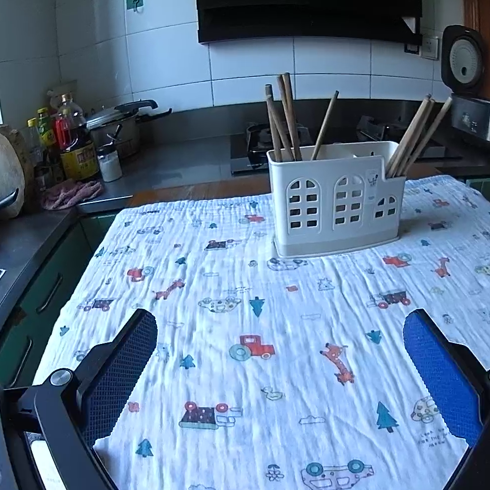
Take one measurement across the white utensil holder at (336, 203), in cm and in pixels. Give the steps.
Physical size ≈ 15.6 cm
Edges: (334, 144), (343, 251)
Size in the image = √((343 - 334)² + (251 - 144)²) = 107 px
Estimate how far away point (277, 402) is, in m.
0.244
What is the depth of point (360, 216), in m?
0.420
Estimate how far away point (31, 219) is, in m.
0.634
